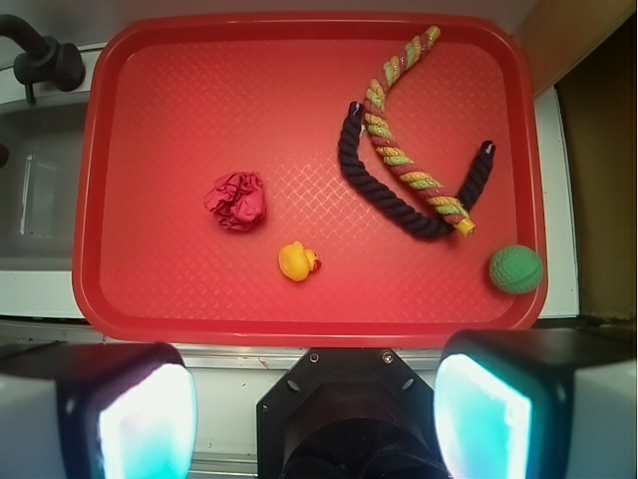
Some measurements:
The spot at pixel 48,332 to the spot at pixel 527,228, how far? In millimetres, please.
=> 452 mm
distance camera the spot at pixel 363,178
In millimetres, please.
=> 283 mm
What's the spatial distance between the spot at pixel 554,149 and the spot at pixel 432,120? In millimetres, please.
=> 121 mm
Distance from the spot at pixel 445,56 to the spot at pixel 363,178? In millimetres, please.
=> 144 mm
